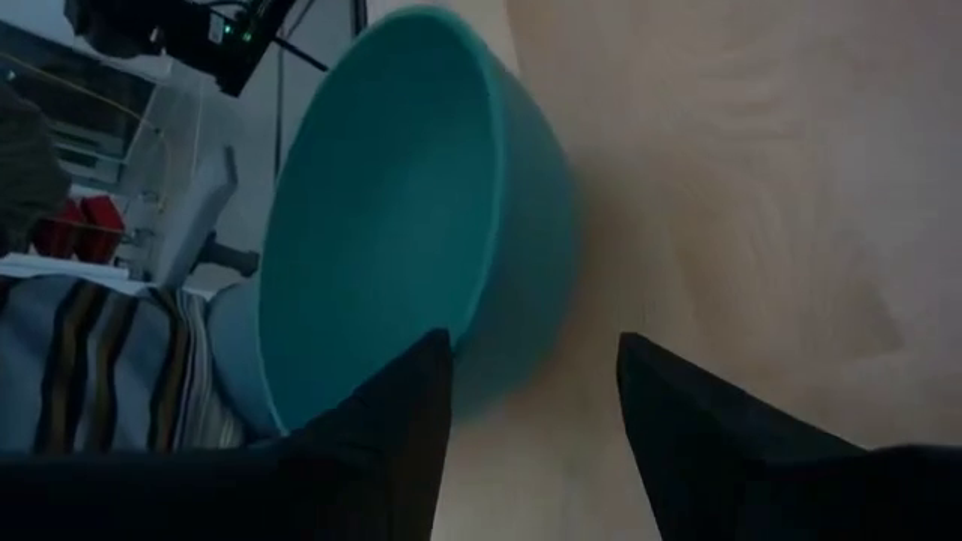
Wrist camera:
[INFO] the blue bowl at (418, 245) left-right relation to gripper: left
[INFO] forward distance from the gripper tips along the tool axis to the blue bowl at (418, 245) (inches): 4.4
